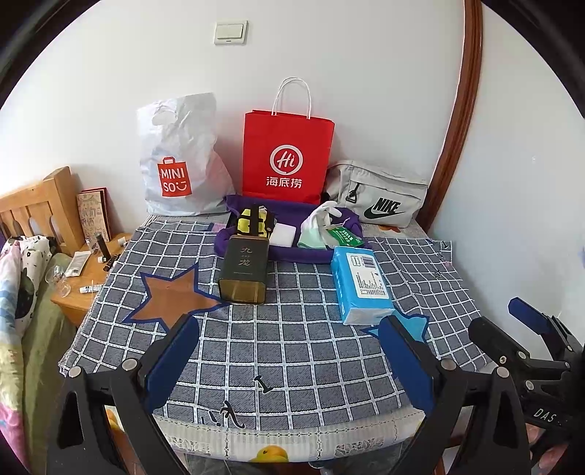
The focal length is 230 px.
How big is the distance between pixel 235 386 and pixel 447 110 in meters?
1.019

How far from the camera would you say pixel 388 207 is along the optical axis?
632 mm

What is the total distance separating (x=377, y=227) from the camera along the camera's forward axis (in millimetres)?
667

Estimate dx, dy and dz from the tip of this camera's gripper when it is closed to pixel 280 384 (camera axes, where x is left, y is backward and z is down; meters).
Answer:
(0.012, -0.157, 0.154)

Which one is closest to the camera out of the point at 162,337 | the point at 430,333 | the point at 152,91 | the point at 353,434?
the point at 353,434

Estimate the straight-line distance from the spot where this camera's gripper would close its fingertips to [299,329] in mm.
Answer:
254

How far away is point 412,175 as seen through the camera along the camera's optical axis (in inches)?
28.42

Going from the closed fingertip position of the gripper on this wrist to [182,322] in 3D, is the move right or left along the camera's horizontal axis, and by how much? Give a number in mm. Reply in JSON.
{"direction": "left", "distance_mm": 51}

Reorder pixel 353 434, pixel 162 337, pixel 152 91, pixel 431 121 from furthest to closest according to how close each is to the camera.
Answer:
pixel 431 121, pixel 152 91, pixel 162 337, pixel 353 434

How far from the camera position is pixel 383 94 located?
1.750ft

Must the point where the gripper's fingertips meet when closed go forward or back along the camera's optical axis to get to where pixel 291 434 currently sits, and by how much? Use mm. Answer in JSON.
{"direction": "forward", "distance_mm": 99}

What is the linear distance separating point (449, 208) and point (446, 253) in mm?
196

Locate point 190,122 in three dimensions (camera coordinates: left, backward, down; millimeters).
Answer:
(211, -391, -282)

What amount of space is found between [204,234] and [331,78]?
57.0cm

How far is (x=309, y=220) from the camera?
1.802 feet

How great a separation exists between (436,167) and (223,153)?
0.790m

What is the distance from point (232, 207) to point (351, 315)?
0.378 meters

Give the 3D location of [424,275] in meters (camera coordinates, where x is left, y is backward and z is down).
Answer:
(-0.358, -0.515, 0.057)

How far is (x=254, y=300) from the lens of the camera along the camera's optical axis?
0.387m

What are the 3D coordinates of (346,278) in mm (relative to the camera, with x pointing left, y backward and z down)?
(-104, -393, 44)

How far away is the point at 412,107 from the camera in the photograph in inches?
21.85

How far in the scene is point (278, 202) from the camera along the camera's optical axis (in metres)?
0.617

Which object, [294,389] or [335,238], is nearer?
[294,389]

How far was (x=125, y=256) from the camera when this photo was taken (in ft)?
1.356

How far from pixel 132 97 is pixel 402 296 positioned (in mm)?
938

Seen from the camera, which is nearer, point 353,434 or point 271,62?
point 353,434

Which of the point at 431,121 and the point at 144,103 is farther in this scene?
the point at 431,121
